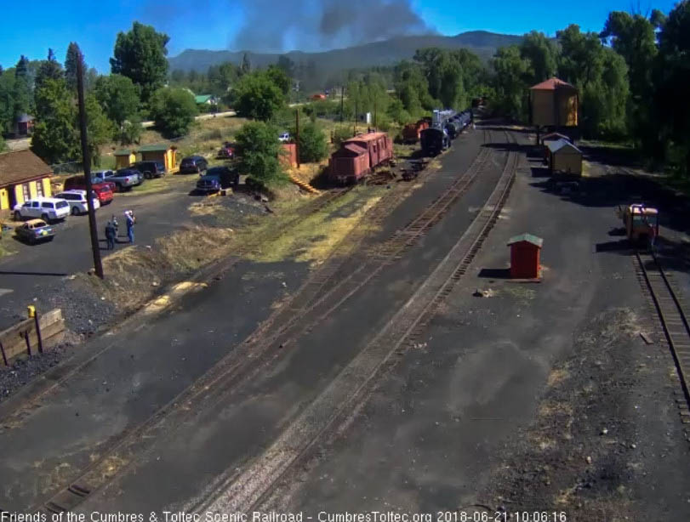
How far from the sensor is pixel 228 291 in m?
23.3

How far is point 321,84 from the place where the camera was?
155 ft

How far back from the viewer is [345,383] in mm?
15789

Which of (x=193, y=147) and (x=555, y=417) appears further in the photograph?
(x=193, y=147)

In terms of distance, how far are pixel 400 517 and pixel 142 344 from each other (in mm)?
10335

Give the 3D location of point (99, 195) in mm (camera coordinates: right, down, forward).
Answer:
(-12572, -3383, 35781)

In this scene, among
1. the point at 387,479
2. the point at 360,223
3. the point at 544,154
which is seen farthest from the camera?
the point at 544,154

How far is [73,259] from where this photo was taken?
83.1ft

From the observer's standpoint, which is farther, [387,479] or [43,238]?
[43,238]

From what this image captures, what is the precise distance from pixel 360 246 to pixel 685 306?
12.7 metres

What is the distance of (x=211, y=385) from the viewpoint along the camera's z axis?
16.0 m

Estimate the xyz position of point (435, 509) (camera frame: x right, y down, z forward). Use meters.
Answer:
(1.42, 3.92, 10.98)

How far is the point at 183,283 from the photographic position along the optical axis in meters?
24.4

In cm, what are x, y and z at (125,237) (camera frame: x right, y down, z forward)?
(-904, -96, 2873)

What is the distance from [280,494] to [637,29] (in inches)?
2805

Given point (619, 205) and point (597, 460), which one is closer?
point (597, 460)

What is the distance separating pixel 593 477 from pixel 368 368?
6.20m

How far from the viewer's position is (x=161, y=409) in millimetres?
15016

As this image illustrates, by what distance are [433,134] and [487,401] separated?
43879 millimetres

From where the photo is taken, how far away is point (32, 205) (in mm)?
31688

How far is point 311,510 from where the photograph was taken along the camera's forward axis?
11.1 meters

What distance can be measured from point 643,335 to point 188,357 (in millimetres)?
11558

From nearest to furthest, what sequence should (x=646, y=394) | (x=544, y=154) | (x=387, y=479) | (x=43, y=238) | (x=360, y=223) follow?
(x=387, y=479) < (x=646, y=394) < (x=43, y=238) < (x=360, y=223) < (x=544, y=154)
